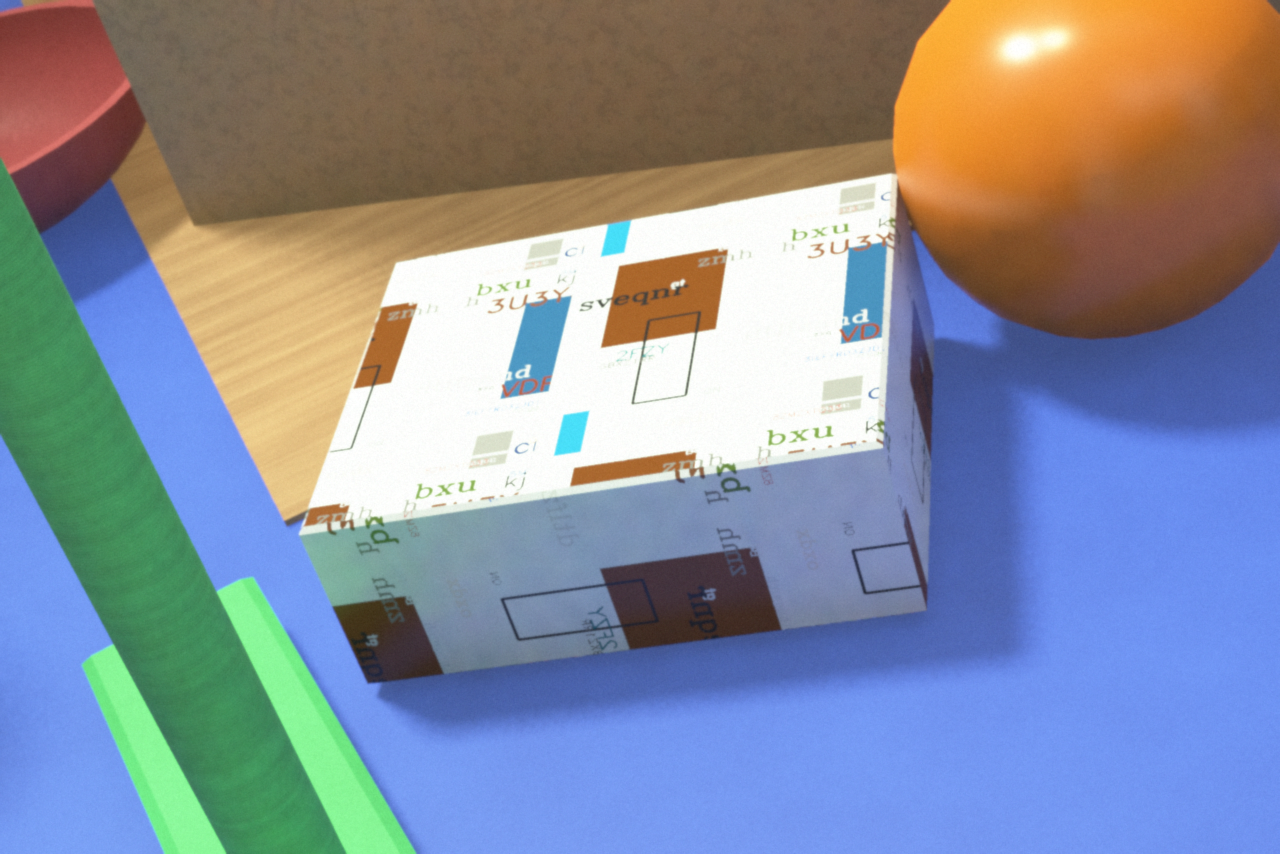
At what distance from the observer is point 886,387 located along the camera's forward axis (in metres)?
0.332

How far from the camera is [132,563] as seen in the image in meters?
0.267

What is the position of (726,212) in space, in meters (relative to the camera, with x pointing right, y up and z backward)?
(0.014, 0.035, -0.382)

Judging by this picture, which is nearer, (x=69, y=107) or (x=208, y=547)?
(x=208, y=547)

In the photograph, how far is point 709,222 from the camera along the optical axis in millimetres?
381

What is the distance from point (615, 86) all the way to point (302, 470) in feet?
0.333

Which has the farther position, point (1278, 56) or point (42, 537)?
point (42, 537)

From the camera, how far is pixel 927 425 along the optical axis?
36.8cm

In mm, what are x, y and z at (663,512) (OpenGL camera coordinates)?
(3, -12, -332)

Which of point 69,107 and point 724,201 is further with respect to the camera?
point 69,107

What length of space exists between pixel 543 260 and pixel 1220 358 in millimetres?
110

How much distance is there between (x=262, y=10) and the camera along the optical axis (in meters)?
0.464

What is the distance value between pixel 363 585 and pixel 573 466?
3.8 centimetres

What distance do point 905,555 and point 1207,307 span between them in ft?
0.239

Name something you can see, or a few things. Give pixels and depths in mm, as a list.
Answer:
- box (636, 438): 337 mm

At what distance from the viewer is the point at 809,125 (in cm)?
45.3

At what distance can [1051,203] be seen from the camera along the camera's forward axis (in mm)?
347

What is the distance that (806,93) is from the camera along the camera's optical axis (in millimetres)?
448
